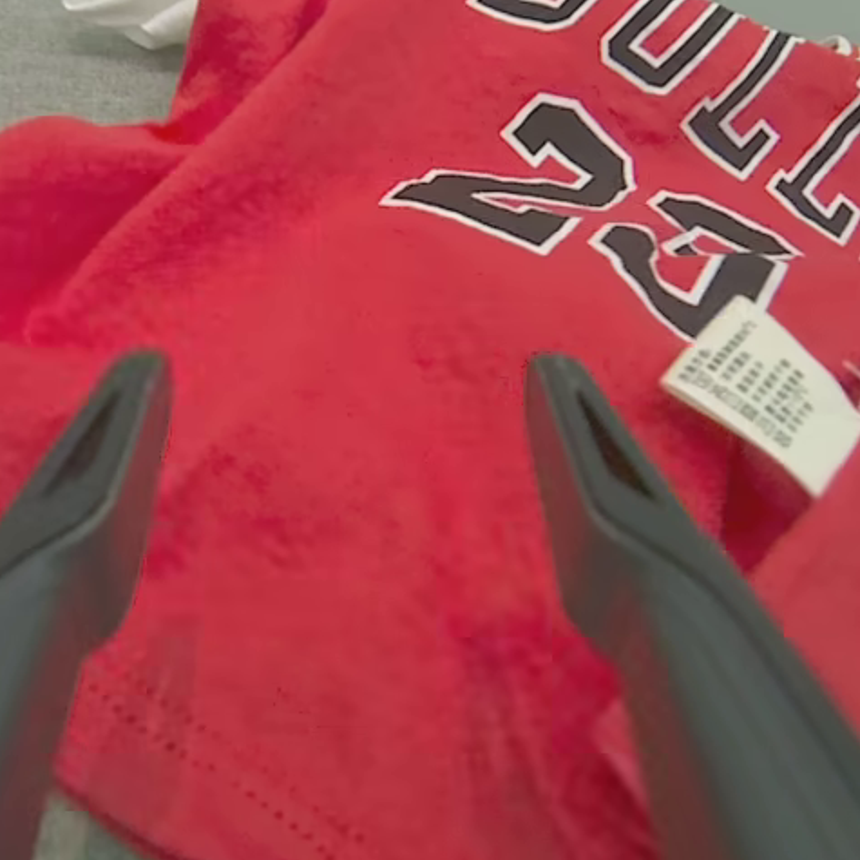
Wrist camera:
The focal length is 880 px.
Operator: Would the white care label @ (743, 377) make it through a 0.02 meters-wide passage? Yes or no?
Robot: no
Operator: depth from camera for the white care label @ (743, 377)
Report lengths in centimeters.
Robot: The depth is 15.3 centimeters.
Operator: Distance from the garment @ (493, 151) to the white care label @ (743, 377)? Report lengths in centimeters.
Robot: ~10.1 centimeters
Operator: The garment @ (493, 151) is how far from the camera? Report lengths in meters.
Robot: That's 0.232 meters.
